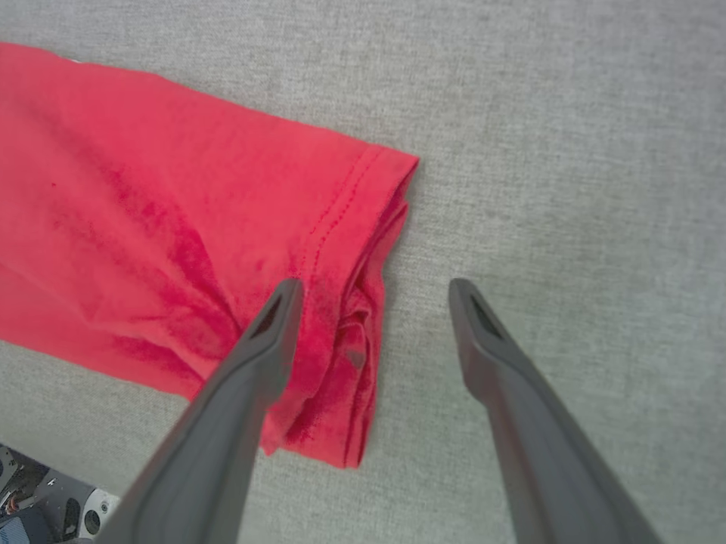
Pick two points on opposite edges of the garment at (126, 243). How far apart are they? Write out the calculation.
Real size ≈ 13.0 cm
Endpoints: (88, 367), (176, 84)
Size in pixels = √((176 − 88)² + (367 − 84)²) = 296 px
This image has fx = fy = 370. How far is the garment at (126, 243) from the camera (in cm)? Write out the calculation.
Distance = focal length × real size / size in pixels = 370 × 13.0 / 296 = 16.2 cm
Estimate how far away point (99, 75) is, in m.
0.154
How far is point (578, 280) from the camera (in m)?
0.124
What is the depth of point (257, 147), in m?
0.138
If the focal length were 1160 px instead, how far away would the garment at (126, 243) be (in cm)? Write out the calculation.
Distance = focal length × real size / size in pixels = 1160 × 13.0 / 296 = 50.9 cm
